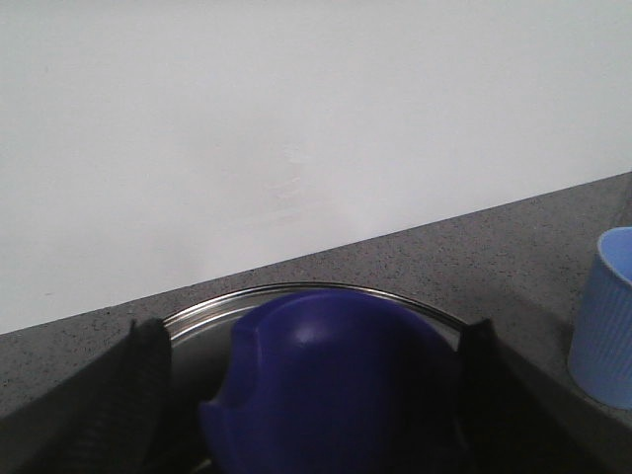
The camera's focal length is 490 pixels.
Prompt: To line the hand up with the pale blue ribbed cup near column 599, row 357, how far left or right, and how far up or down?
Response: Jog 18.9 cm right and 12.8 cm down.

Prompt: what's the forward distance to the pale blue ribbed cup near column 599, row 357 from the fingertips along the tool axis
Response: About 17.1 cm, forward only.

